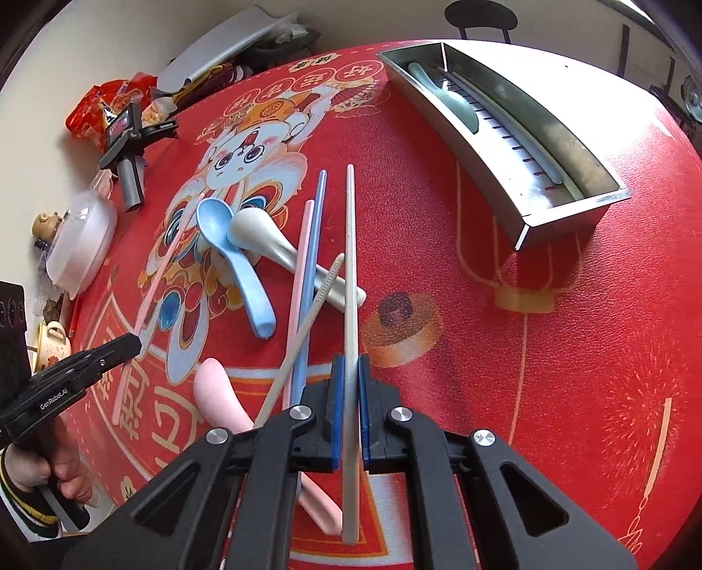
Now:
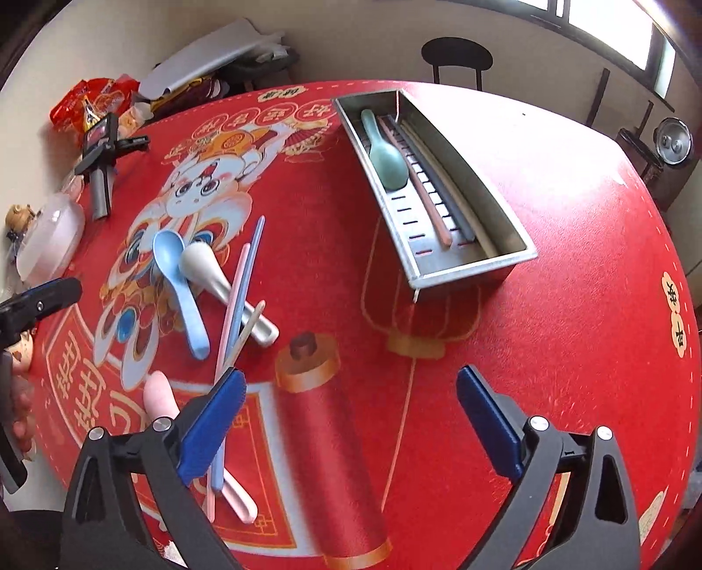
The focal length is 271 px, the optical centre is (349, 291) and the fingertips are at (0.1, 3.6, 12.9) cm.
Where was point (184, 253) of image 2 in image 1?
[234, 219]
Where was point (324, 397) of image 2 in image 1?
[428, 369]
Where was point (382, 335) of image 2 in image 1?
[487, 290]
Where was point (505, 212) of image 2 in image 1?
[589, 151]
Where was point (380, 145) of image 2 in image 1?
[441, 92]
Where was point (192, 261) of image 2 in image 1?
[245, 225]
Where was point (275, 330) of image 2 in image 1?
[360, 292]
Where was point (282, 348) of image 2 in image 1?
[369, 314]
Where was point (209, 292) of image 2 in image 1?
[269, 259]
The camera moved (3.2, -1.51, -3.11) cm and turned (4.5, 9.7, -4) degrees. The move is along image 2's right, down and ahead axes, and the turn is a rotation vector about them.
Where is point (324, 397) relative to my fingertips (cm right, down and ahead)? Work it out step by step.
In image 1: (428, 369)
Lens distortion: too large to triangulate
Depth by eye: about 17.0 cm
Right of the camera: about -1.6 cm
Down from the camera: about 7.0 cm
Offset = (right, down, depth) - fingertips = (-1.6, 7.0, 17.0) - (0.1, 3.6, 12.9) = (-1.7, 3.4, 4.1) cm
Between the fingers? no
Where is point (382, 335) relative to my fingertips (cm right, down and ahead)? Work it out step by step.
In image 1: (487, 290)
Lens distortion: too large to triangulate
Depth by eye: about 18.5 cm
Right of the camera = (x - centre x) * depth / focal length = (382 - 349) * 18.5 / 271 = 2.3 cm
Down from the camera = (y - centre y) * depth / focal length = (335 - 291) * 18.5 / 271 = 3.0 cm
Offset = (right, down, depth) - fingertips = (2.3, 3.0, 18.5) - (0.1, 3.6, 12.9) = (2.2, -0.6, 5.6) cm
Between the fingers? no
